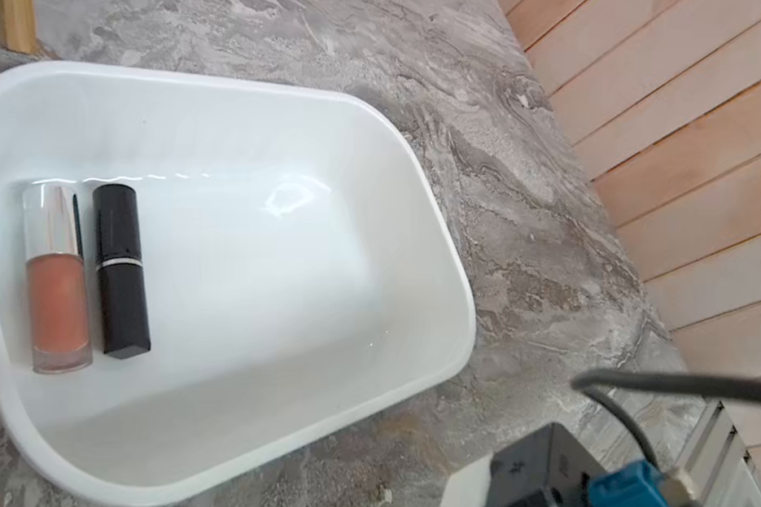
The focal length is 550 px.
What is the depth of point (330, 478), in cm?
28.6
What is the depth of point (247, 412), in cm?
27.3
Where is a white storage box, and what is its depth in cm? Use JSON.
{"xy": [453, 289], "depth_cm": 31.5}
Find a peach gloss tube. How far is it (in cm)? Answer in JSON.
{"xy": [58, 289], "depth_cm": 22.3}
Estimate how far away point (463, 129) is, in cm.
51.4
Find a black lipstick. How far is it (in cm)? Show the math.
Position in the image: (120, 272)
Edges: (111, 183), (128, 357)
Span in the image = √((128 - 111)² + (357 - 183)²) = 175 px
Physical span ≈ 7.7 cm
Depth = focal length × physical span / span in the image = 550 × 7.7 / 175 = 24.2 cm
